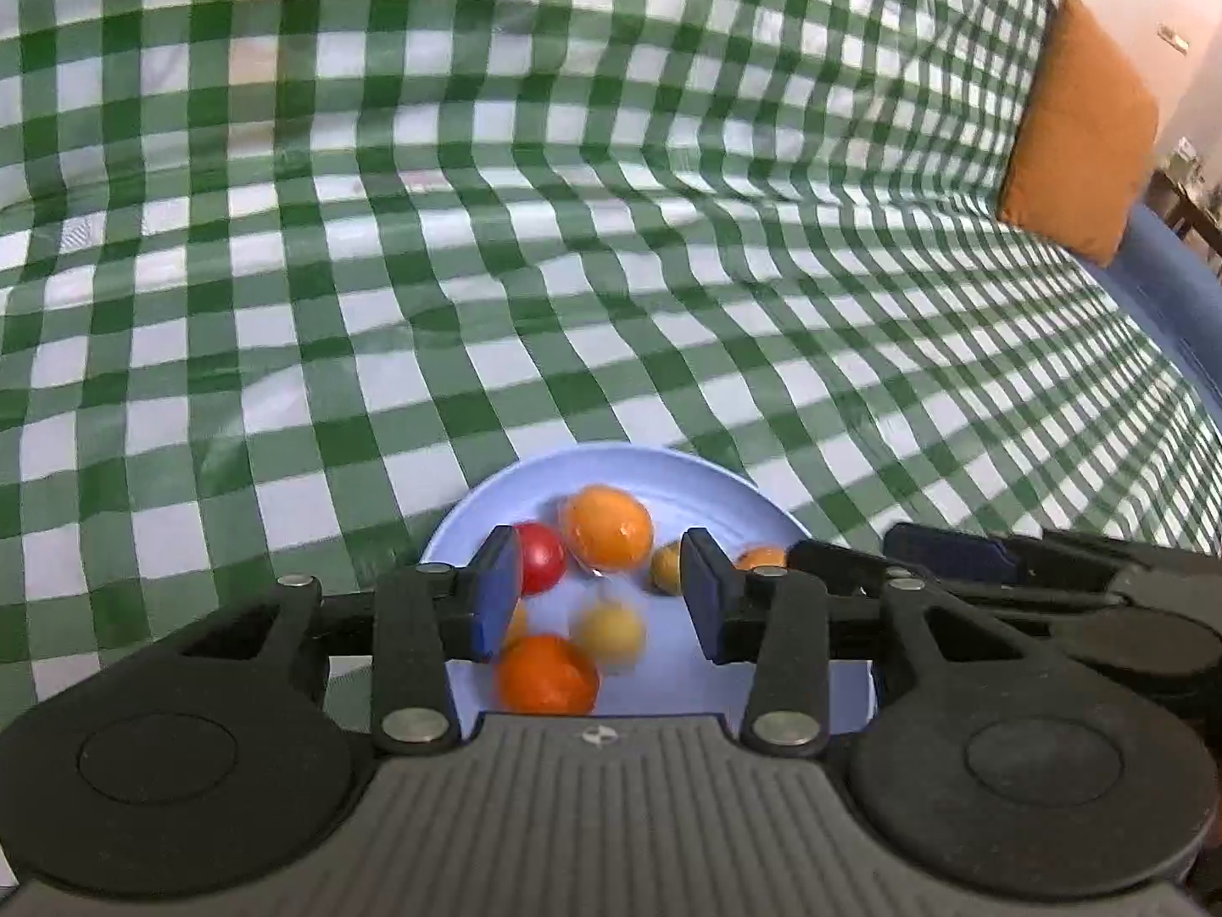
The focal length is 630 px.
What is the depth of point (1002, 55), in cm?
69.8
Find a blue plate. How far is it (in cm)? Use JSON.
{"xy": [685, 490], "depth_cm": 29.7}
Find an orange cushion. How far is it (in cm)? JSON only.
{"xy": [1085, 138], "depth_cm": 77.7}
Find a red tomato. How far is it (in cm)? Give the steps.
Location: (544, 551)
Endpoints: (538, 522), (546, 590)
Size in the image = sqrt((546 - 538)^2 + (590 - 522)^2) = 68 px
Real size: about 2.7 cm
Depth = focal length * real size / size in the image = 630 * 2.7 / 68 = 25.0 cm
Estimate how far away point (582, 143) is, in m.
0.497
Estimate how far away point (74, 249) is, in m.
0.282
